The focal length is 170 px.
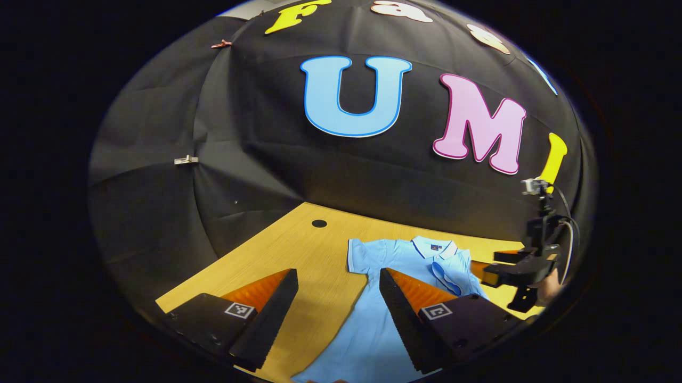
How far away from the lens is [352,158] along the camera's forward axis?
1.688ft

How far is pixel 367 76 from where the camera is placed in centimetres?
36.5

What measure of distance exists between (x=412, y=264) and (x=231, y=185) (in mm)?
707

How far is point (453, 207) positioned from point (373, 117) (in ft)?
1.345

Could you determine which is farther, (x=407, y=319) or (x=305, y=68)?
(x=305, y=68)

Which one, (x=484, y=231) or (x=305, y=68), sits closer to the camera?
(x=305, y=68)

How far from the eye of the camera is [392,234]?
1.769 feet

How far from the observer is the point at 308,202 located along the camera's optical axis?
0.716 meters

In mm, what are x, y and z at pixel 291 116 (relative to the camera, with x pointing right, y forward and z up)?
(-173, 483, 288)

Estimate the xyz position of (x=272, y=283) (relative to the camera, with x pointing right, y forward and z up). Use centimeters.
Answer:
(-5.7, 11.1, -7.9)

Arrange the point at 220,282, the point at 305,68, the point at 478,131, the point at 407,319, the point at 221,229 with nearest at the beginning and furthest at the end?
the point at 407,319 < the point at 220,282 < the point at 478,131 < the point at 305,68 < the point at 221,229

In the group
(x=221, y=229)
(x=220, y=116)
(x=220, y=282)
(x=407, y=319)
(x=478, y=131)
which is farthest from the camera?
(x=221, y=229)

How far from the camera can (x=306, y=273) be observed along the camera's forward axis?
1.145 ft

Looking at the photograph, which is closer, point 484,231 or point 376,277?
point 376,277

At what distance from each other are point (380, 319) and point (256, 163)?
68.3 cm

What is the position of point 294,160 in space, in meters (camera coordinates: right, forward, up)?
(-0.174, 0.575, 0.140)

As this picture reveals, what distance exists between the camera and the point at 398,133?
16.86 inches

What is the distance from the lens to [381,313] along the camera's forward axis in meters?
0.252

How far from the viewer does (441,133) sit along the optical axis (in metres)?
0.388

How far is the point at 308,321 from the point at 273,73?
0.781m

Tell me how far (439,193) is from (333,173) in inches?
14.01

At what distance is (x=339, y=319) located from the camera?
23.6cm

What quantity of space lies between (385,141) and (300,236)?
39.6cm
